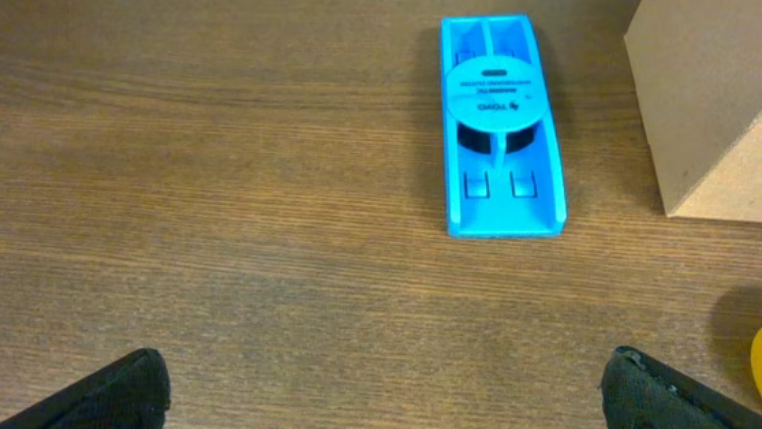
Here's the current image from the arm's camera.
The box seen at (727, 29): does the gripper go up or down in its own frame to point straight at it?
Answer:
up
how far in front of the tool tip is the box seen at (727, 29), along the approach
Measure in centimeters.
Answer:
around 11.6 cm
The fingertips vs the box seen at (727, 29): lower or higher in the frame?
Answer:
lower
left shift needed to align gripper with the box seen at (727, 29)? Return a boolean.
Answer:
false
